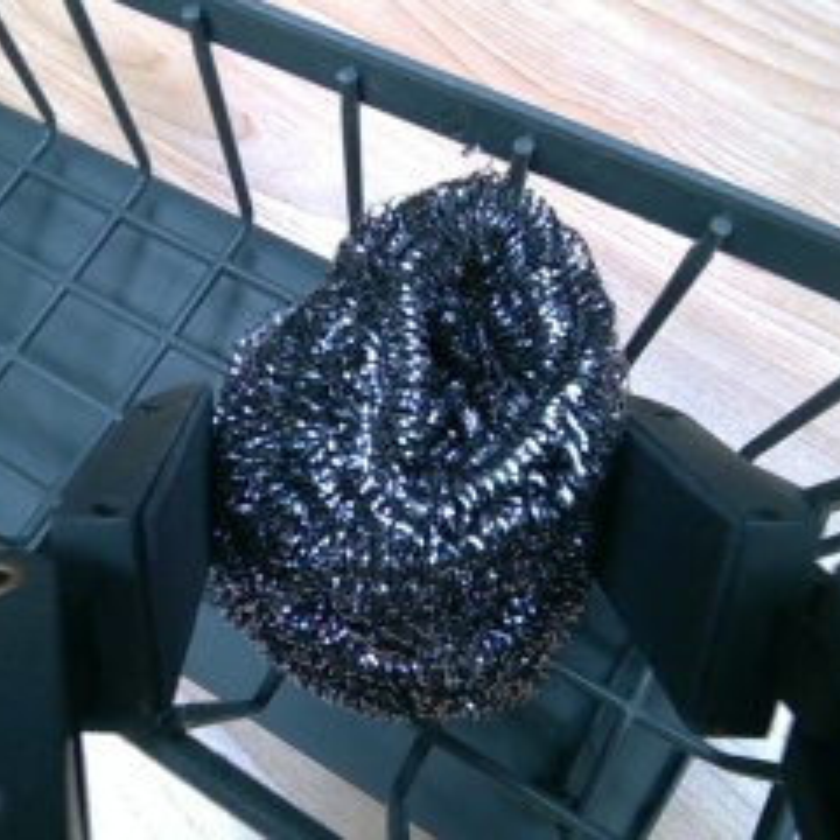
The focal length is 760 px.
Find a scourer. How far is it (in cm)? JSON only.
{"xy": [418, 411], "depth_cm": 8.1}
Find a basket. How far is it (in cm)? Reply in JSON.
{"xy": [15, 288], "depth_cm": 19.2}
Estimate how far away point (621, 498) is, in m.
0.09
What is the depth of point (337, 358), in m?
0.09
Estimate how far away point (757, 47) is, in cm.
22.8
